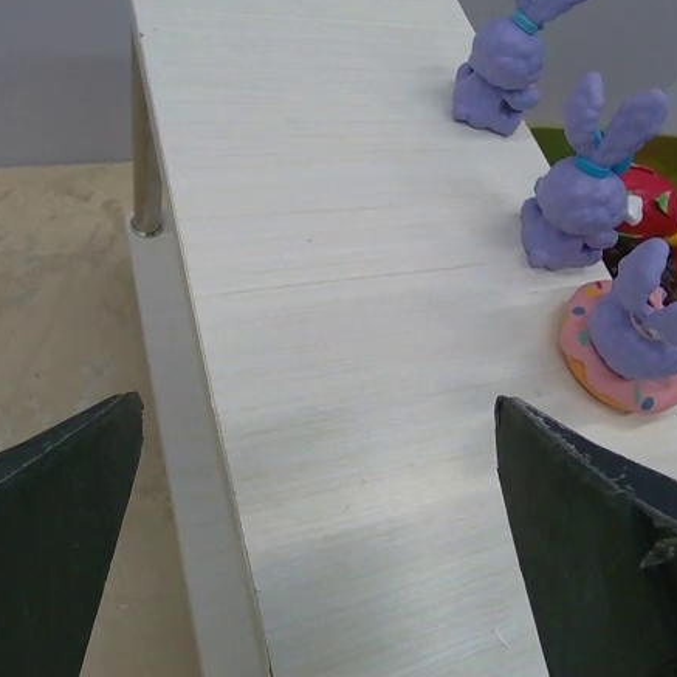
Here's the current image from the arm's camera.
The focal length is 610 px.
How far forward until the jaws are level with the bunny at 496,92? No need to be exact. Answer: 8 in
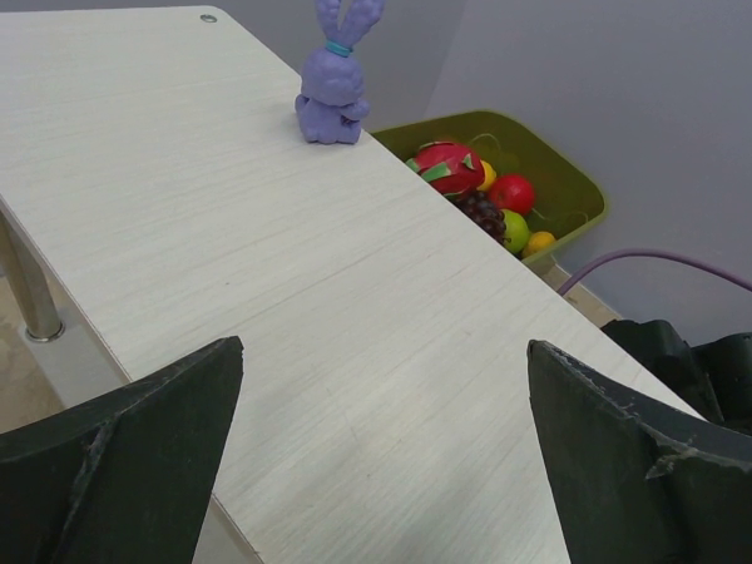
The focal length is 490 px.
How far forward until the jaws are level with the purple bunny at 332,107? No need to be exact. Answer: 7 in
